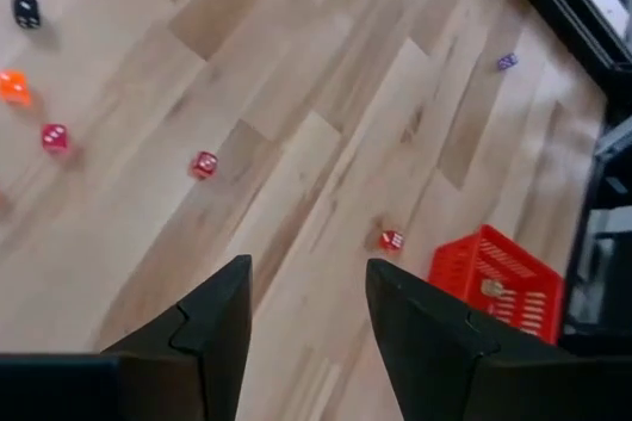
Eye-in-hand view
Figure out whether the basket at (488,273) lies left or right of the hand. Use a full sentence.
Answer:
From the hand's current position, the basket at (488,273) is to the right.
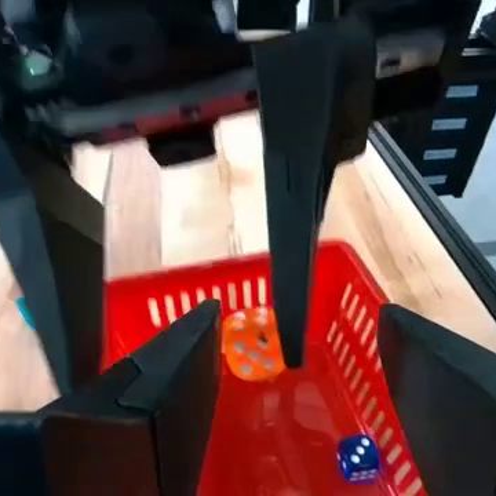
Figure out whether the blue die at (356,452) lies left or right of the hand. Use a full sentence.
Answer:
From the hand's current position, the blue die at (356,452) is to the right.
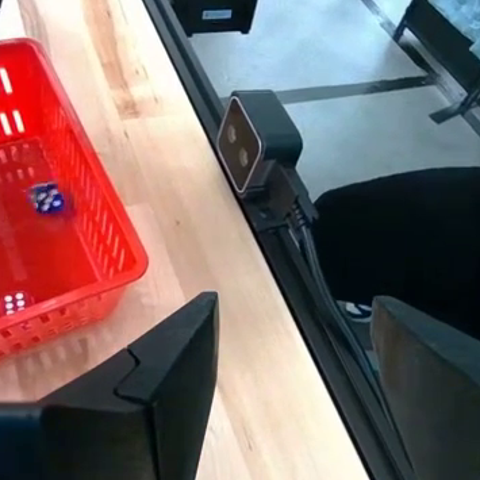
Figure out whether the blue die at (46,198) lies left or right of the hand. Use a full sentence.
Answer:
From the hand's current position, the blue die at (46,198) is to the left.
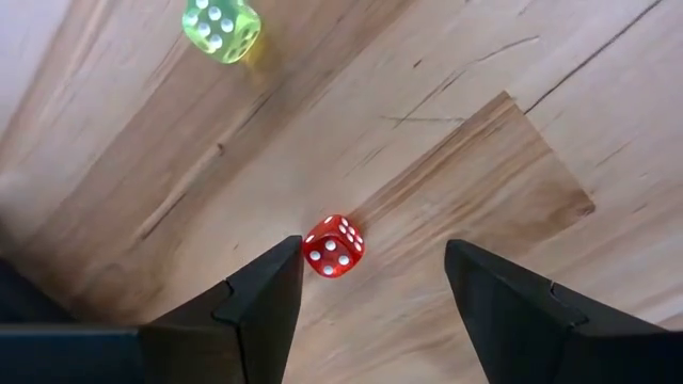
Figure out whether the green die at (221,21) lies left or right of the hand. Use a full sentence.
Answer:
From the hand's current position, the green die at (221,21) is to the left.
